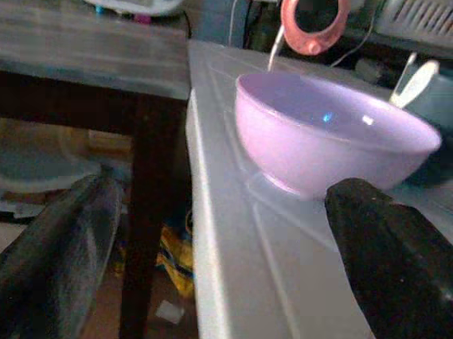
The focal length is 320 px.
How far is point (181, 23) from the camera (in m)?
0.746
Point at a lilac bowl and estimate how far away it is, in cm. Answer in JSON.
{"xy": [314, 132], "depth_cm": 17.8}
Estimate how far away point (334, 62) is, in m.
0.725
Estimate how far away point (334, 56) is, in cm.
72.7
